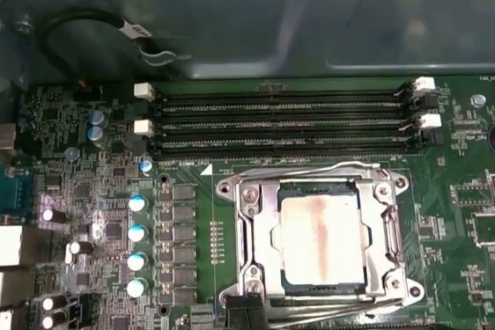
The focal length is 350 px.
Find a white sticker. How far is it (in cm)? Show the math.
Pixel: (134, 31)
Edge pixels: (121, 27), (150, 36)
Size in pixels = √((150 − 121)² + (36 − 27)²) = 30 px
Actual size ≈ 1.3 cm
Distance from the camera = focal length × actual size / size in pixels = 350 × 1.3 / 30 = 15.2 cm
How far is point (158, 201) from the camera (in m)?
0.182
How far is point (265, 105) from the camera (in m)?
0.193
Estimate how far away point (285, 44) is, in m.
0.172
